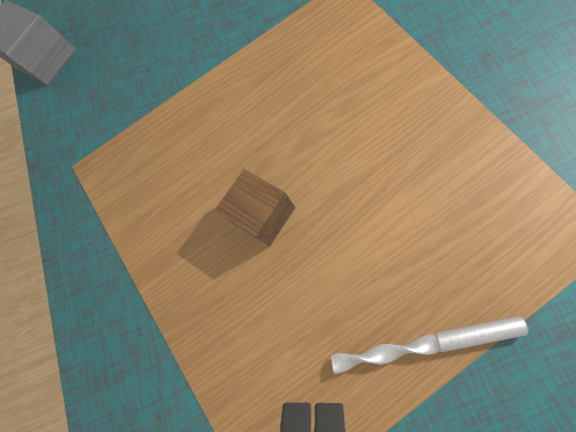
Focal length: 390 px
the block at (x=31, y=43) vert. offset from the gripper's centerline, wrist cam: up 11.5 cm
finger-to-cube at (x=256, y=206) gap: 16.4 cm
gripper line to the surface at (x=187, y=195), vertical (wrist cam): up 0.2 cm
